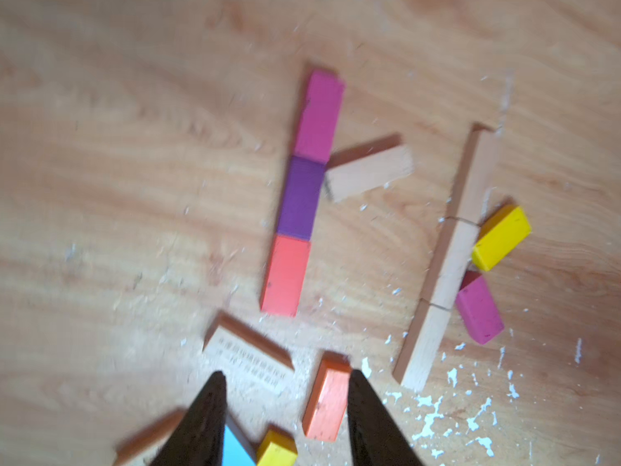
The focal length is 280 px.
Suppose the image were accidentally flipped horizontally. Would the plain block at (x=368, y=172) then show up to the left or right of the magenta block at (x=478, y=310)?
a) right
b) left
a
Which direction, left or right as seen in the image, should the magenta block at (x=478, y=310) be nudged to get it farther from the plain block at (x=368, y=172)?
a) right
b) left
a
